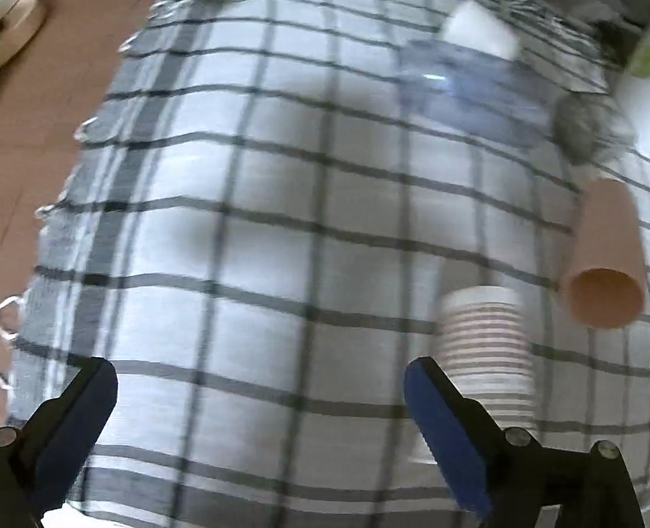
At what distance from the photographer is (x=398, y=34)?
0.317 meters

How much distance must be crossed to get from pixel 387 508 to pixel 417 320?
11.9cm

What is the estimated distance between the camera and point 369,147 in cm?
26.1

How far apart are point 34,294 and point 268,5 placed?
0.345 metres

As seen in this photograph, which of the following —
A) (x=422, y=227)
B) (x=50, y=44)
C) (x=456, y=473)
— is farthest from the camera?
(x=50, y=44)

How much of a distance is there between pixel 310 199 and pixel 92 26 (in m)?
0.331

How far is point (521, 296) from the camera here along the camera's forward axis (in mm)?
242

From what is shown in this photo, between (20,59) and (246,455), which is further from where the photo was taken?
(20,59)

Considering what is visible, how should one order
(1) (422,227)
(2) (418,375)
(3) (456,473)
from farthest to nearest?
(1) (422,227) → (2) (418,375) → (3) (456,473)

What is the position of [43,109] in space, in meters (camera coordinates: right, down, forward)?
(-0.250, -0.144, 0.242)

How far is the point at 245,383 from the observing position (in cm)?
19.8

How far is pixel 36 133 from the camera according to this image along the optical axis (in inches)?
9.18

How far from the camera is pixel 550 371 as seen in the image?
0.746ft

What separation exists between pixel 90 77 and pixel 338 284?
29.1 centimetres

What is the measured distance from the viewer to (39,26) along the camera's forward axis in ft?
0.920

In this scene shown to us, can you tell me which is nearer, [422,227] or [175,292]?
[175,292]

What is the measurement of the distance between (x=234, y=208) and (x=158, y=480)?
17.7cm

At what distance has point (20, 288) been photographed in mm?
193

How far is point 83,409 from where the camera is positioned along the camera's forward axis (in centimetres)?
7.3

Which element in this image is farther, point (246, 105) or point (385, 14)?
point (385, 14)

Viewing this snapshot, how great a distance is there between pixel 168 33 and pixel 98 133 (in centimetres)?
13.2

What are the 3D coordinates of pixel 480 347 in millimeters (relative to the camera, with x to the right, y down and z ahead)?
(81, 42, 175)

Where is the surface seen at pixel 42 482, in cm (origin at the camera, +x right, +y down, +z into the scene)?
(-5.5, 4.7, 4.9)
